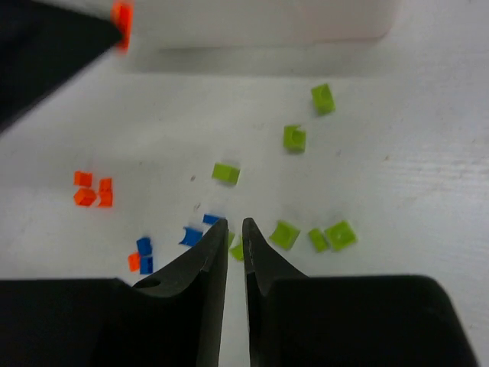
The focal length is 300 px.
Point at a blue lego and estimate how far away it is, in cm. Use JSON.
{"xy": [192, 232], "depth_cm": 26.3}
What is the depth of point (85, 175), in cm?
33.6
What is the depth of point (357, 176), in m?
0.212
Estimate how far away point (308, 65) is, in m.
0.243
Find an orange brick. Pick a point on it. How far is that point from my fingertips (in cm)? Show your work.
Where the fingertips would meet: pixel (235, 224), depth ~ 14.9 cm
Orange brick: pixel (85, 196), depth ~ 32.2 cm
Forward = object depth - fingertip depth = 32.2 - 14.9 = 17.3 cm
Right of the fingertips ~ -16.6 cm
Down from the fingertips ~ -0.7 cm
Distance = sqrt(forward**2 + right**2 + down**2) = sqrt(17.3**2 + (-16.6)**2 + (-0.7)**2) = 24.0 cm
